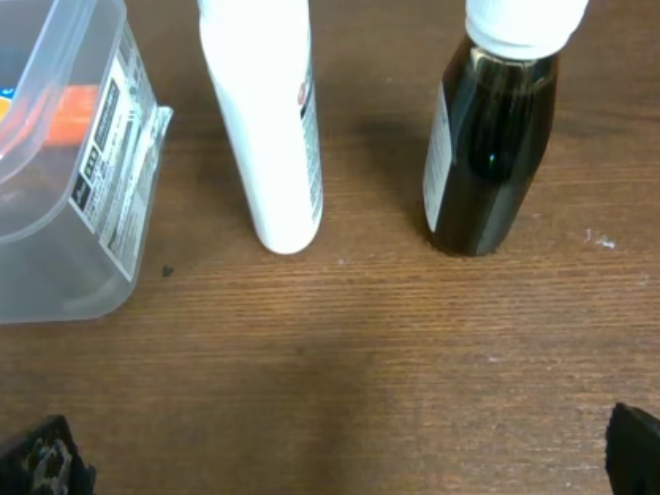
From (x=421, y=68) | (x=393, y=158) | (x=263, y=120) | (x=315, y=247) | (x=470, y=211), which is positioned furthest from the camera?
(x=421, y=68)

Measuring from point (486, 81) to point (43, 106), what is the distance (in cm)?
12.0

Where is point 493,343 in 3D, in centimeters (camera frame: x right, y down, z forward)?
(6.1, 3.6, 19.2)

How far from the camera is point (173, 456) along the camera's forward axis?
0.177 meters

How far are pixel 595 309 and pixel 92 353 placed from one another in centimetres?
19.6

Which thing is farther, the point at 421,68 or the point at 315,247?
the point at 421,68

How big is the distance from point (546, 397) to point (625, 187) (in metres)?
0.106

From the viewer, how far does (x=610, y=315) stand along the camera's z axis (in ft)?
0.644

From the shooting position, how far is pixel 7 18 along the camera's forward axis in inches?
8.67

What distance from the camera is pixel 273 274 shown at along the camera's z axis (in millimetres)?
212

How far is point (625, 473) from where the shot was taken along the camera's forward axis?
82 mm

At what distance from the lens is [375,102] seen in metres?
0.261

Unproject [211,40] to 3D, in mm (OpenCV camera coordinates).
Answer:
(-31, -54, 135)

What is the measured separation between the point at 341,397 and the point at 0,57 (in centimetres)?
21.9

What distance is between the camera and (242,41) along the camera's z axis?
13.2 centimetres

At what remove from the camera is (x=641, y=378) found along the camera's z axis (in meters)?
0.183

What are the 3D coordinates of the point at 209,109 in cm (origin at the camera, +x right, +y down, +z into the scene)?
(-6.2, -7.1, 26.5)

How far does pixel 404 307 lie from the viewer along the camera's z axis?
0.662 ft

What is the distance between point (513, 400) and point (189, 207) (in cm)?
15.6

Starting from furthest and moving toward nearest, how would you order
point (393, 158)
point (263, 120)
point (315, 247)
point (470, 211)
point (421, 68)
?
point (421, 68) > point (393, 158) > point (315, 247) > point (470, 211) > point (263, 120)

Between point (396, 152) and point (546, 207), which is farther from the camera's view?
point (396, 152)

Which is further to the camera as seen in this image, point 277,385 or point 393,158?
point 393,158

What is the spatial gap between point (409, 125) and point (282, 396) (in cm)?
14.3
